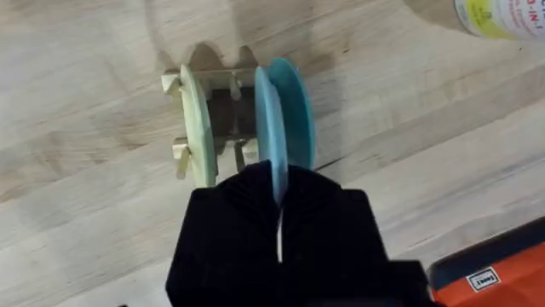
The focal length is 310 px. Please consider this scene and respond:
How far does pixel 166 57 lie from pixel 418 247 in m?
0.399

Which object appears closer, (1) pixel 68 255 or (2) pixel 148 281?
(1) pixel 68 255

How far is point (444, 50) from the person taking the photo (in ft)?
1.086

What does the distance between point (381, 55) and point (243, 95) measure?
0.484 feet

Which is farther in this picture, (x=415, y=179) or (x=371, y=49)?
(x=415, y=179)

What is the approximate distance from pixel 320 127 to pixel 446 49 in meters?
0.156

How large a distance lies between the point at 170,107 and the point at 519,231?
50.3 centimetres

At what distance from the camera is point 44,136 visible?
0.958 feet

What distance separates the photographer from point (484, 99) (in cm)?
36.2

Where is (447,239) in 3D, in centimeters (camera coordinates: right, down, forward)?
(24.0, 12.6, 43.7)

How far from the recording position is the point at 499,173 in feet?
1.339

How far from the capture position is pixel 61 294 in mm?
360

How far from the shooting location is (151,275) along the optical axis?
37.1 centimetres

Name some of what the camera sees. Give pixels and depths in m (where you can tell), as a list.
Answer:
- cream plate (197, 124)
- white container (502, 16): 0.267 m
- dish rack (223, 115): 0.313 m
- red box (490, 275): 0.418 m
- light blue plate (285, 120)

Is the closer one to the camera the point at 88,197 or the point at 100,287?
the point at 88,197

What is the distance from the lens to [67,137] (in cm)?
29.6

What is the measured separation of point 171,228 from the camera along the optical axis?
13.88 inches

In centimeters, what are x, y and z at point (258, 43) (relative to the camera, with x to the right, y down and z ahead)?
(-1.7, -10.0, 29.5)
